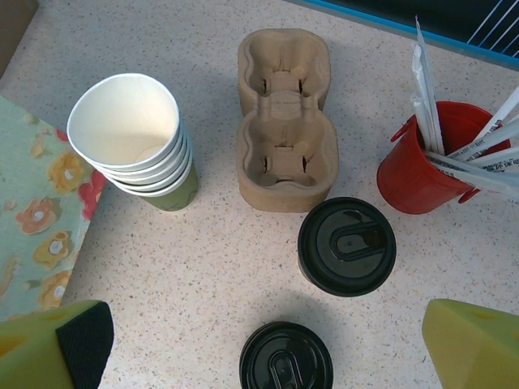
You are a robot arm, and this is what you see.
the brown cup carrier span ... 0.221 metres.
the brown cup carrier width ... 0.094 metres.
the takeout coffee at (347, 245) distance from the brown cup carrier at (282, 121) ... 0.151 metres.
the brown cup carrier range from camera ... 0.345 metres.
